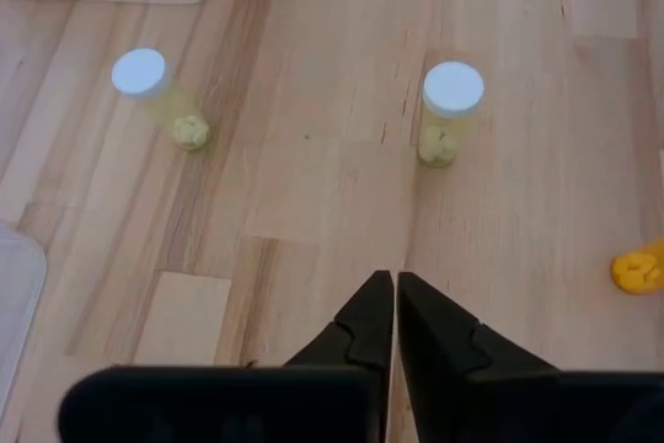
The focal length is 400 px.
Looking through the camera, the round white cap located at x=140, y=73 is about 19 centimetres away.
